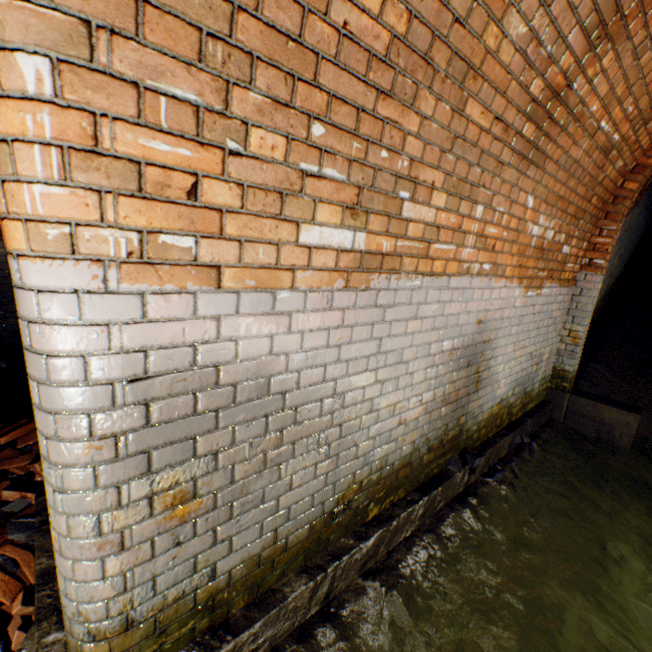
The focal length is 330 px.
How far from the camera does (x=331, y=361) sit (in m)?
1.62

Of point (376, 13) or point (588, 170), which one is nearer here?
point (376, 13)

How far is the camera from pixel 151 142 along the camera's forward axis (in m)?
0.91

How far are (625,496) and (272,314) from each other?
448 cm

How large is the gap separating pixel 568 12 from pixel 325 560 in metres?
3.28

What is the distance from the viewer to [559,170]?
271 centimetres

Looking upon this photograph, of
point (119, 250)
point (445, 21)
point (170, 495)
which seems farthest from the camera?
point (445, 21)

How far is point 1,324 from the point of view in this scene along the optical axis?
14.5 feet

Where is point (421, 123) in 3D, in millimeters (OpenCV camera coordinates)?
(453, -961, 1550)

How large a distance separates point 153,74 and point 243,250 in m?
0.53

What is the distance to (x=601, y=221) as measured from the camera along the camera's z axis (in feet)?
12.9

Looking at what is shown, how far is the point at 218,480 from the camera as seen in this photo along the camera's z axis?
4.42 feet

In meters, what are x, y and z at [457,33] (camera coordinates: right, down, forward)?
(0.58, -1.29, 1.44)

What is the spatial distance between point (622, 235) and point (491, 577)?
605cm

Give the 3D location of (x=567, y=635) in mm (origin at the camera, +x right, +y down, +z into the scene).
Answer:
(1567, 2002, 2111)

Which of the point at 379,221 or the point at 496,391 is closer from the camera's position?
the point at 379,221

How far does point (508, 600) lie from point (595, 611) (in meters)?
0.64

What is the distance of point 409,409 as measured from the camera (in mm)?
2215

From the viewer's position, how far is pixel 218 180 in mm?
1055

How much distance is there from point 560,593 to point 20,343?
6517mm

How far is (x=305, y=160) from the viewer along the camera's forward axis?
123cm

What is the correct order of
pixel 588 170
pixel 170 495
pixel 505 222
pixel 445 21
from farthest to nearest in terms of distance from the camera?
pixel 588 170 → pixel 505 222 → pixel 445 21 → pixel 170 495

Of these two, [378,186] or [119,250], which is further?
[378,186]
